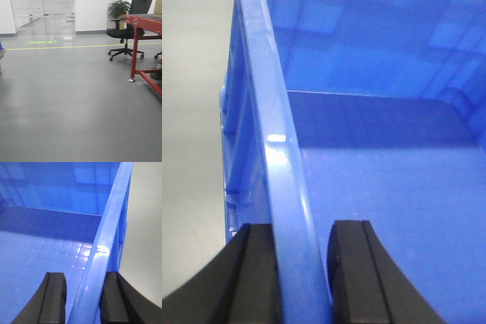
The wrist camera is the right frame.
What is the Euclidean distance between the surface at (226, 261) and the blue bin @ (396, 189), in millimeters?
282 millimeters.

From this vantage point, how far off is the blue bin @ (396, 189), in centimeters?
35.1 centimeters.

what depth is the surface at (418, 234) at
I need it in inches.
13.0 inches.

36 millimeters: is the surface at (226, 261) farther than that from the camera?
Yes.

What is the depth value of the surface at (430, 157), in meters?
0.393 meters.

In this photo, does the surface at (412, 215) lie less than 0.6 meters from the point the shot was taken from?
Yes.

